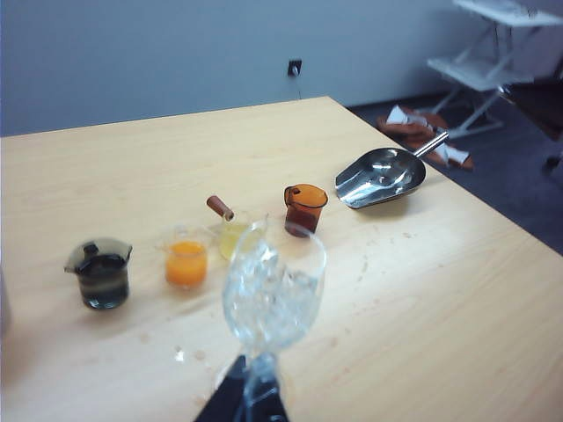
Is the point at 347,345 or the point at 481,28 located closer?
the point at 347,345

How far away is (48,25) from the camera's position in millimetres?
1456

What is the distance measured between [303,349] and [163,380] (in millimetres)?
151

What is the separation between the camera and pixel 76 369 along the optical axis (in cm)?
39.1

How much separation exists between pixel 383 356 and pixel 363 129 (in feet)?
1.96

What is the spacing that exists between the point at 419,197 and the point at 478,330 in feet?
0.95

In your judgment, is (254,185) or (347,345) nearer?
(347,345)

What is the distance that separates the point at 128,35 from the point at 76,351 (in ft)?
5.19

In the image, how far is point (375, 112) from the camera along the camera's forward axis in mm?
2917

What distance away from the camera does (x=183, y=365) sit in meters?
0.41

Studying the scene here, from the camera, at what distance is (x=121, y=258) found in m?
0.44

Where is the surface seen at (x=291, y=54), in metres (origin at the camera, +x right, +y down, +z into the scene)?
(0.015, -0.887, 2.256)

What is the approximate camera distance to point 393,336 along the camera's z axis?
19.30 inches

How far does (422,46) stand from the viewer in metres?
2.85

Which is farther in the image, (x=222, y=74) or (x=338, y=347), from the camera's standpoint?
(x=222, y=74)

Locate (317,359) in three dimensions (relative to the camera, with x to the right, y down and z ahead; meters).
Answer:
(0.031, 0.164, 0.447)

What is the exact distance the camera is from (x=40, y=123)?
5.444ft
